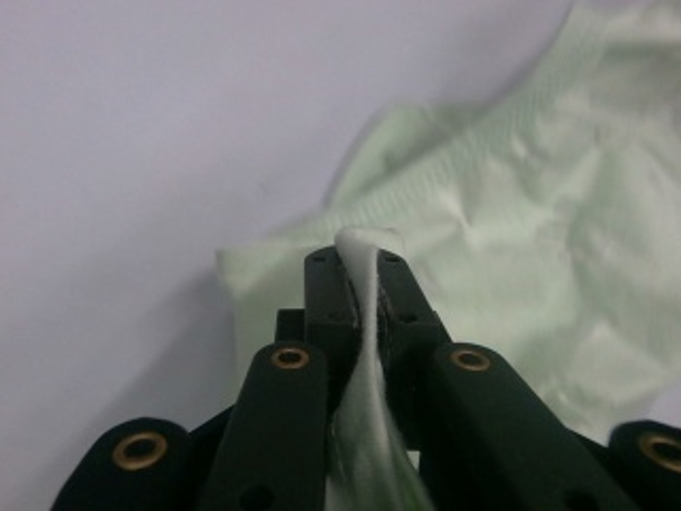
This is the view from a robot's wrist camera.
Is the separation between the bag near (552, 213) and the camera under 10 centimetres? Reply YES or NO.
NO
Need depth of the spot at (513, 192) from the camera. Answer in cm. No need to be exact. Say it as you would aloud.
twenty centimetres
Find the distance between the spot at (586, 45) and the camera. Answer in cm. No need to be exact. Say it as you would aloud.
twenty-three centimetres
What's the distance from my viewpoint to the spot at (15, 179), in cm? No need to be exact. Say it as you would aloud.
sixteen centimetres
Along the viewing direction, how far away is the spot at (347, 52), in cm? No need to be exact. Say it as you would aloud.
twenty-two centimetres
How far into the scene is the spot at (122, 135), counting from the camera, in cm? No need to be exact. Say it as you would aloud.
eighteen centimetres
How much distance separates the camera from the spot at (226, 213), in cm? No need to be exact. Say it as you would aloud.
seventeen centimetres
